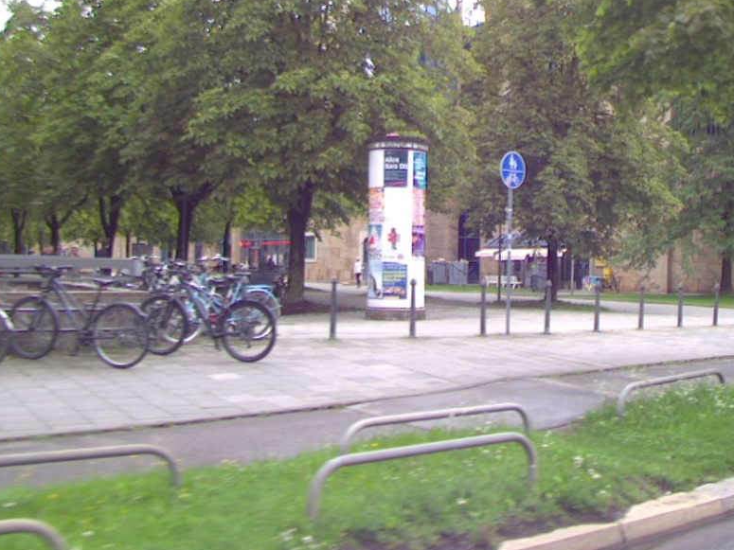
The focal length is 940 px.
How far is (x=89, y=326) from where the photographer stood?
36.1ft

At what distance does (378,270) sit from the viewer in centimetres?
2188

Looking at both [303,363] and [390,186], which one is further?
[390,186]

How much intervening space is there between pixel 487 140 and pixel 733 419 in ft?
72.4

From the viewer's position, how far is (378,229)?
21.9 metres

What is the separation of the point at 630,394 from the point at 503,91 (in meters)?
24.4

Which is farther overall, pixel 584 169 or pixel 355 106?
pixel 584 169

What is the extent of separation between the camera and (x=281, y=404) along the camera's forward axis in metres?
8.89

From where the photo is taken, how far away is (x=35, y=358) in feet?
36.0

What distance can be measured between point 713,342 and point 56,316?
1046cm

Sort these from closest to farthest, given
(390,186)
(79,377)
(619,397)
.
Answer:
(619,397) → (79,377) → (390,186)

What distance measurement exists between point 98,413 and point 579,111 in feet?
77.4

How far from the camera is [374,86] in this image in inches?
872

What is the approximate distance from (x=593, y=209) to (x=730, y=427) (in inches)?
934

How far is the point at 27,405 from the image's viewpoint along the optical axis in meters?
8.34

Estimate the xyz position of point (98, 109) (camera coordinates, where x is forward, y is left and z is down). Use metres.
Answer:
(29.44, 8.11, -4.87)

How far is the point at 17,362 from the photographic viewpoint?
10.7m

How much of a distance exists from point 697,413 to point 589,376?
109 inches

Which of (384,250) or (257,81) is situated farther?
(257,81)

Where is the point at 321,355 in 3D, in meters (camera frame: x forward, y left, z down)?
(12.07, 0.56, 0.99)

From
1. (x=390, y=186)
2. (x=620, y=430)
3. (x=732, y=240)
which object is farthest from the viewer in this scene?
(x=732, y=240)

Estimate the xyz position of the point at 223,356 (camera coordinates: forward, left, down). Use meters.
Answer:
(11.94, 1.77, 0.98)

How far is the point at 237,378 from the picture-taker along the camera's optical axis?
406 inches
